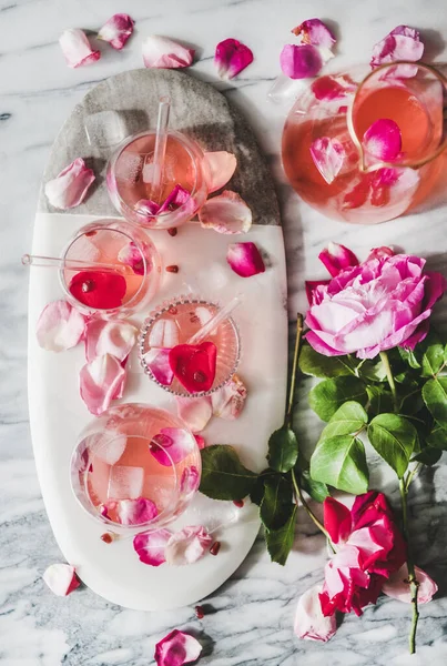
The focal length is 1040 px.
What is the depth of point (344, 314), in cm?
72.3
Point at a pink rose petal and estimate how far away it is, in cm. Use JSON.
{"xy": [101, 383], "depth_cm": 78.3}
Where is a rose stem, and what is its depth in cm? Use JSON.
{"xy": [408, 565], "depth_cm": 77.6}
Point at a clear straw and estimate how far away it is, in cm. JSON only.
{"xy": [160, 148], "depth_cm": 75.0}
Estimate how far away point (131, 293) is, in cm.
76.8
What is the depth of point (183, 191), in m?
0.764
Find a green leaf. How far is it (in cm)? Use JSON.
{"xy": [393, 440], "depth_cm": 72.6}
